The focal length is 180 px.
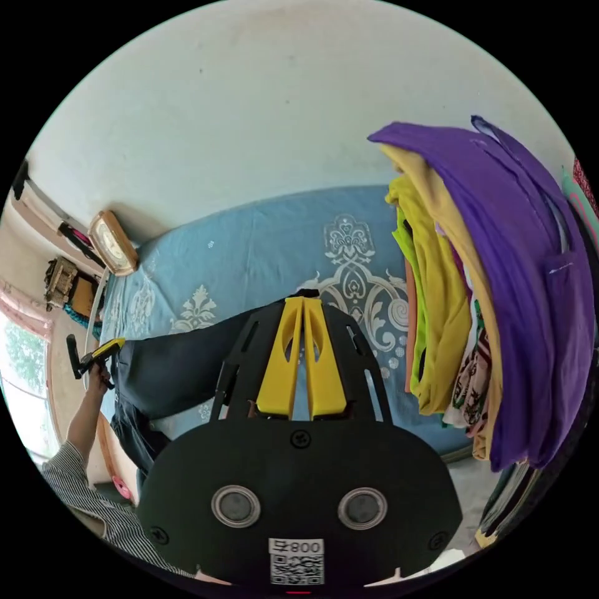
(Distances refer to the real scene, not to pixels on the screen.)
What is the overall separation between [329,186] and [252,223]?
18.3cm

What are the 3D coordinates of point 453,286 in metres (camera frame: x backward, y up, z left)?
(-0.103, 0.014, -0.112)

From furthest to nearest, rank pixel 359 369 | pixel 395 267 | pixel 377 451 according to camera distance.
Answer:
pixel 395 267
pixel 359 369
pixel 377 451

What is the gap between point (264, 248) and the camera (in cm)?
31.3

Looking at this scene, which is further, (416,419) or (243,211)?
(243,211)

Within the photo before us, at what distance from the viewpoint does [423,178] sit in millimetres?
85

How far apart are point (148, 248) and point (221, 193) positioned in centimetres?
41.6

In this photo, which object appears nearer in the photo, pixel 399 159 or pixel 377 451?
pixel 377 451

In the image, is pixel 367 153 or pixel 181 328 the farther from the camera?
pixel 181 328

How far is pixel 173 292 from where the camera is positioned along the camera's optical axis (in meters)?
0.362

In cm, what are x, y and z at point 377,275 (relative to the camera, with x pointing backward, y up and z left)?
(-24.5, 4.4, -11.0)

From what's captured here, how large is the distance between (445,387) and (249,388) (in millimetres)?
124

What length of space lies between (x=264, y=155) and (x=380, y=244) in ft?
0.912

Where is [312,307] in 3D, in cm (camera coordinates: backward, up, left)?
(-10.8, -0.1, -0.6)

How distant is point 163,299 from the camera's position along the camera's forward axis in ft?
1.212

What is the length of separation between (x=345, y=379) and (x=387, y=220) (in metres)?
0.297

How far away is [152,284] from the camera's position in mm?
410

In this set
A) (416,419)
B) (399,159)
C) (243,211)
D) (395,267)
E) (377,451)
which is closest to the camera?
(377,451)

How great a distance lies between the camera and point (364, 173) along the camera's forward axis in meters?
0.283

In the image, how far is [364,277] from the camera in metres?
0.250

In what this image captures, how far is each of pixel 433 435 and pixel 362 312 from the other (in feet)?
0.671

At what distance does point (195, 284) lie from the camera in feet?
1.123

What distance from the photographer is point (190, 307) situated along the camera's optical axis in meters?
0.329
